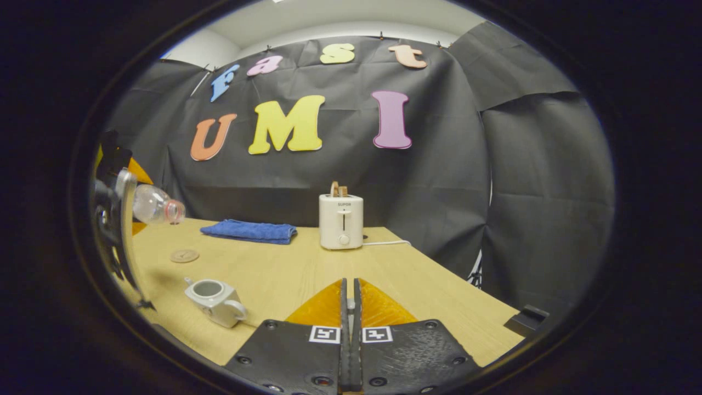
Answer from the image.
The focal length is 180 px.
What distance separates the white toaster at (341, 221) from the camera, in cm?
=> 52.0 centimeters.
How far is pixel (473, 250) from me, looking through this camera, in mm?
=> 648 millimeters.
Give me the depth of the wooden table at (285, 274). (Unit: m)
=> 0.351 meters.
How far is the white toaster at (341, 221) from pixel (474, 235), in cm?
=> 57.9 centimeters.
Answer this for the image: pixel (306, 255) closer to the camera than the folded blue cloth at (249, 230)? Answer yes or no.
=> Yes.
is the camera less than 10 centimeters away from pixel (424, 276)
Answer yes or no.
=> No.
